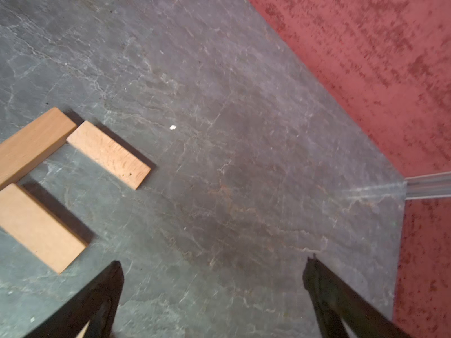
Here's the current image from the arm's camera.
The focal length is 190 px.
If a cursor that belongs on the crosswise plank at column 89, row 140 sat on the plain light-tan wooden plank at column 16, row 156 instead, which way would it be off, left or right?
=> left
Splitting the image down the middle, would the right piece hold less or more of the crosswise plank at column 89, row 140 than the left piece?
=> less
